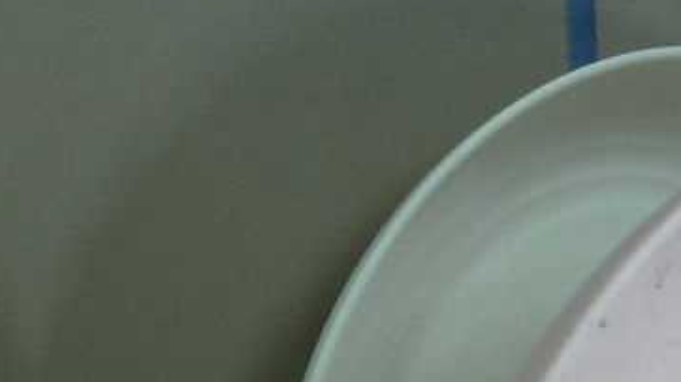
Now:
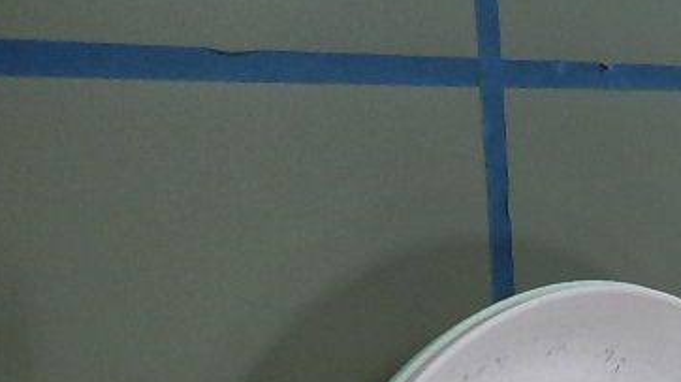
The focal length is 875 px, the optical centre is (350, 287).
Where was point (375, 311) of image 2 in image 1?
[414, 102]
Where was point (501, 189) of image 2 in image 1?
out of view
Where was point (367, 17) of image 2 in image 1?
out of view
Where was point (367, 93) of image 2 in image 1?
out of view
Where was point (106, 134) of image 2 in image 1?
out of view
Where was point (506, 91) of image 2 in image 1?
out of view
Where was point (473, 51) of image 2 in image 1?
out of view
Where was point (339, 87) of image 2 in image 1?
out of view
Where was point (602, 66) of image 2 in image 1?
out of view
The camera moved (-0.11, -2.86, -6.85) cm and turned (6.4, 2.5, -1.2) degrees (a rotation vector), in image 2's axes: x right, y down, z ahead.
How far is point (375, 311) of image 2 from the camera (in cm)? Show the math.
Match in image 1: (414, 102)
Lens distortion: small
With the camera's turn undone = (414, 102) rotated by (-6.4, -2.5, 1.2) degrees = (378, 203)
Parallax in y = 203 − 311 = -108 px
Pixels from centre = 203 − 287 = -84 px
Depth = (focal length × move down − pixels from centre × move ahead) / parallax = (875 × (-2.86) − (-84) × (-6.85)) / (-108) = (-2502.5 − 575.4) / (-108) = -3077.9 / (-108) = 28.5 cm
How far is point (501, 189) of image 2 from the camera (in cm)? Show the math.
Match in image 1: out of view, so can't triangulate
Estimated depth ≈ 30.8 cm
